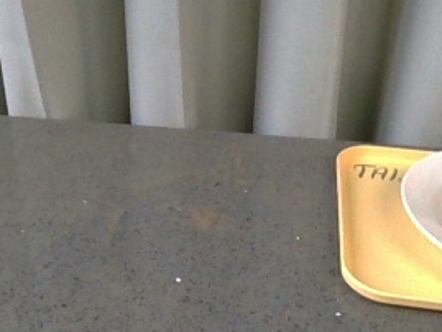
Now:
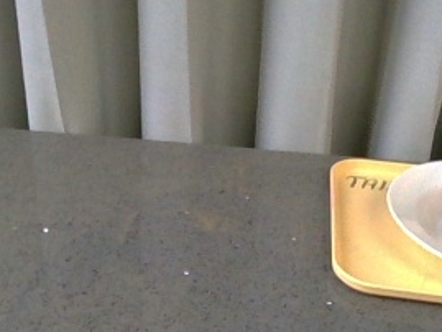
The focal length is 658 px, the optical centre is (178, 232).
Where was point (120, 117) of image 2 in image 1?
[107, 98]
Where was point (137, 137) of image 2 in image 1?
[125, 121]
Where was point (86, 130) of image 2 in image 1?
[69, 114]
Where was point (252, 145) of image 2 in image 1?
[250, 129]
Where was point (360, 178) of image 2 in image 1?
[369, 167]
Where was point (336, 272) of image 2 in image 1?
[344, 277]
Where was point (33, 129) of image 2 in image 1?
[12, 113]
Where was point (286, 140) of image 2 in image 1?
[288, 123]
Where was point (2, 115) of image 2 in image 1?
out of view
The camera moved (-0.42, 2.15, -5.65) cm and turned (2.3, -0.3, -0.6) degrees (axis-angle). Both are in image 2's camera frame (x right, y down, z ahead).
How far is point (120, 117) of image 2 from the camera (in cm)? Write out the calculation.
Match in image 1: (107, 98)
Lens distortion: small
Corrected for the turn = (107, 98) rotated by (-2.3, 0.3, 0.6) degrees = (112, 125)
Shift in x = 112 − 120 = -8 px, too small to triangulate
Depth ≈ 77.2 cm
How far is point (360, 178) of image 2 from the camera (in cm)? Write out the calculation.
Match in image 1: (369, 167)
Lens distortion: small
Corrected for the turn = (369, 167) rotated by (-2.3, 0.3, 0.6) degrees = (373, 196)
Shift in y = 196 − 178 = 18 px
Pixels from centre = 196 − 232 = -36 px
Depth = (focal length × move down − pixels from centre × move ahead) / shift = (658 × 2.15 − (-36) × (-5.65)) / 18 = (1414.7 − 203.4) / 18 = 1211.3 / 18 = 67.3 cm
